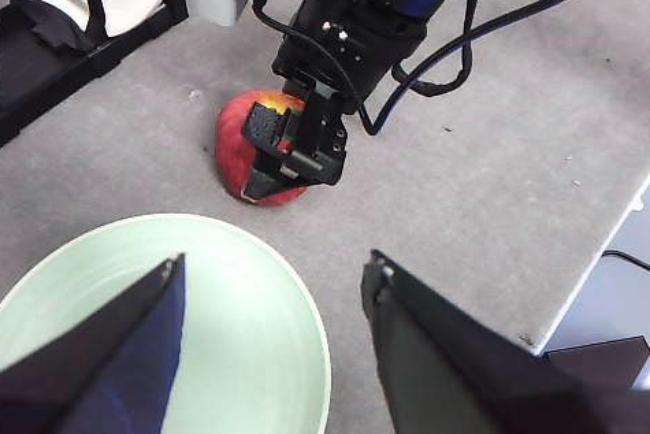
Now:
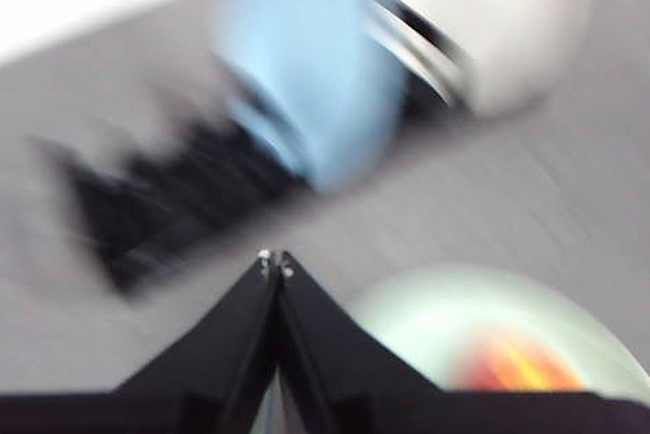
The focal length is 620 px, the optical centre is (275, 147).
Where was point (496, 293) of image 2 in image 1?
[151, 215]
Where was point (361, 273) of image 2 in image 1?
[11, 233]
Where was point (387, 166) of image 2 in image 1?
[31, 110]
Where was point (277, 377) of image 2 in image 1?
on the gripper
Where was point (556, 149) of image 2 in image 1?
[199, 59]
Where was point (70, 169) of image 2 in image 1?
out of view
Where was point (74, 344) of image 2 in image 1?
out of view
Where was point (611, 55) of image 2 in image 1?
out of view
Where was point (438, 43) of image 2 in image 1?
out of view
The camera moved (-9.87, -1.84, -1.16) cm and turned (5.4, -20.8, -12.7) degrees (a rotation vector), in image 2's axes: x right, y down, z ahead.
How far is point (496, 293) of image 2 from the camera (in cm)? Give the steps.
Match in image 1: (151, 215)
Lens distortion: small
With the camera's turn undone = (151, 215) rotated by (-5.4, 20.8, 12.7) degrees = (358, 270)
Shift in x = 358 - 496 = -138 px
Pixels from centre = 358 - 275 = 83 px
Depth = (focal length * move right - pixels from centre * move ahead) / shift = (620 * (-9.87) - 83 * (-1.16)) / (-138) = (-6119.4 - (-96.28)) / (-138) = -6023.12 / (-138) = 43.6 cm
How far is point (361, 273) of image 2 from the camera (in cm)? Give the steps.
Match in image 1: (11, 233)
Lens distortion: small
With the camera's turn undone = (11, 233) rotated by (-5.4, 20.8, 12.7) degrees = (230, 251)
Shift in x = 230 - 361 = -131 px
Pixels from centre = 230 - 275 = -45 px
Depth = (focal length * move right - pixels from centre * move ahead) / shift = (620 * (-9.87) - (-45) * (-1.16)) / (-131) = (-6119.4 - 52.2) / (-131) = -6171.6 / (-131) = 47.1 cm
